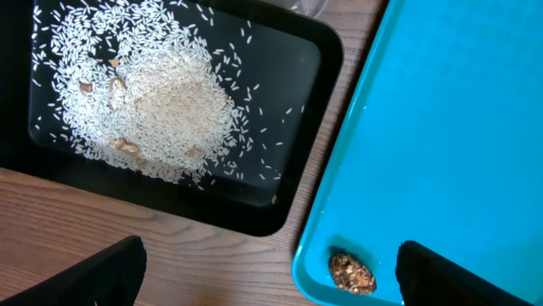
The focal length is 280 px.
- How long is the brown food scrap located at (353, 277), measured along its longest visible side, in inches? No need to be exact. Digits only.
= 2
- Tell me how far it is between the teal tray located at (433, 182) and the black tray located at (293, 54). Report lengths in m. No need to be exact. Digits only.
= 0.19
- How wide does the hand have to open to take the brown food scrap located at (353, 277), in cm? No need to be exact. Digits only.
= 3
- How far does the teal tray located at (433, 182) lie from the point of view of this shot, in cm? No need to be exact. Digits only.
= 27
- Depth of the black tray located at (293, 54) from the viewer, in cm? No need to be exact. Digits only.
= 24
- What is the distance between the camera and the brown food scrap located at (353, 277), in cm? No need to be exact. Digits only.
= 28
